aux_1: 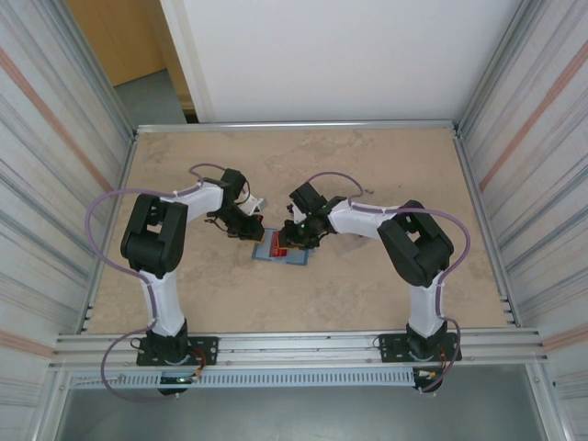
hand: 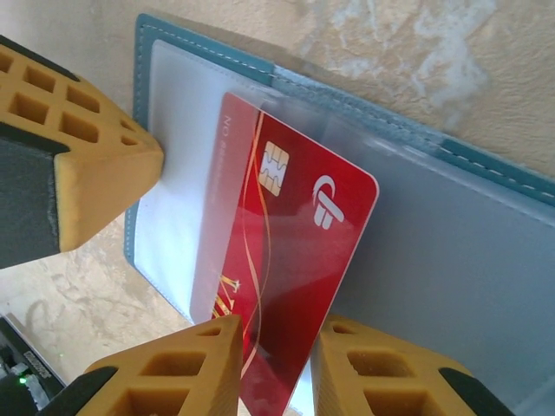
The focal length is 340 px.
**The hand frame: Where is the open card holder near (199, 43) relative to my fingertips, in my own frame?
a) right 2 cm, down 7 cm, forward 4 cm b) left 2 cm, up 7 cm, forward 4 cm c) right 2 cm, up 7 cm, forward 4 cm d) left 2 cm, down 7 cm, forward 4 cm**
b)

